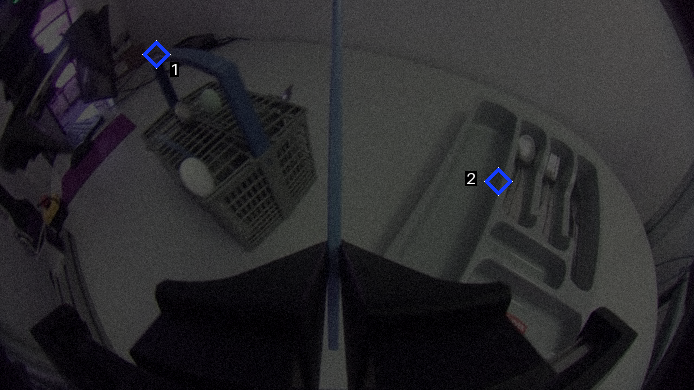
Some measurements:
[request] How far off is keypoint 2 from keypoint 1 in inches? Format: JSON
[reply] {"result_in": 68.5}
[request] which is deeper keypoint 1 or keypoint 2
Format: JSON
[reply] {"result": "keypoint 1"}
